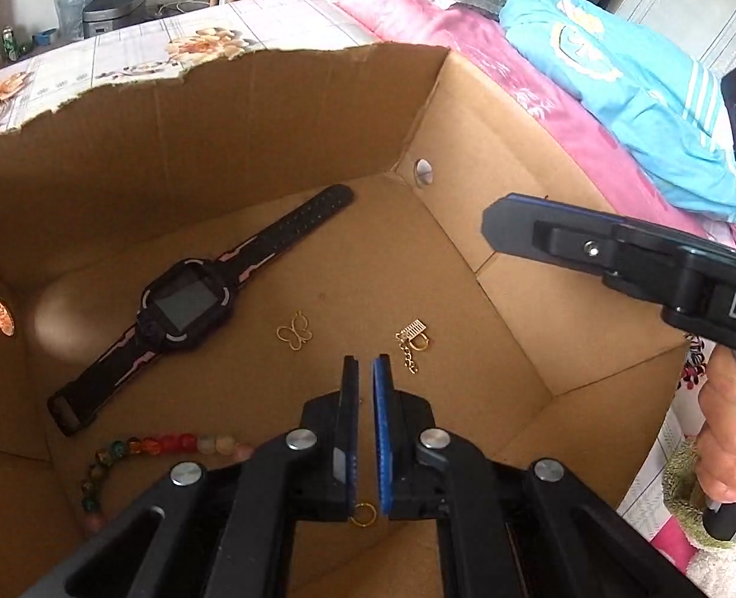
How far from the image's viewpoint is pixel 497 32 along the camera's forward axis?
500 mm

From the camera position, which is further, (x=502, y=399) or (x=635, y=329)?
(x=502, y=399)

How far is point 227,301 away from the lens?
0.18 m

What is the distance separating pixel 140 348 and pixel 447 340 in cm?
17.5

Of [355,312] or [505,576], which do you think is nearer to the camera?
[505,576]

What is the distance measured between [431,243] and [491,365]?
0.09 metres

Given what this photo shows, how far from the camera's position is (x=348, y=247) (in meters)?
0.23

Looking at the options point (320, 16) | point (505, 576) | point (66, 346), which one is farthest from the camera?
point (320, 16)

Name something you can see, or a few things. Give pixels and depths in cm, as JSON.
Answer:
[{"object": "watch", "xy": [187, 306], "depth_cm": 16.8}, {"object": "cardboard box", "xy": [217, 166], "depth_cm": 17.2}]

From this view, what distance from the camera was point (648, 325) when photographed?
14.9cm

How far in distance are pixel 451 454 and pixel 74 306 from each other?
0.20 m

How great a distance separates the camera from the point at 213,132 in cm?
15.2

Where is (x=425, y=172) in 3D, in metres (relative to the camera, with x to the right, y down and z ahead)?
(0.042, -0.091, 0.251)

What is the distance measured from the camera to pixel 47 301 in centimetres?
14.9

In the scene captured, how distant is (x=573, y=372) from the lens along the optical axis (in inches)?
7.94

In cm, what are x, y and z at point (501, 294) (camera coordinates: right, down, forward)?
(8.9, -0.3, 23.3)

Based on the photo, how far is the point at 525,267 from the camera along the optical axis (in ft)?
0.69

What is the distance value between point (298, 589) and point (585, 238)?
192 millimetres
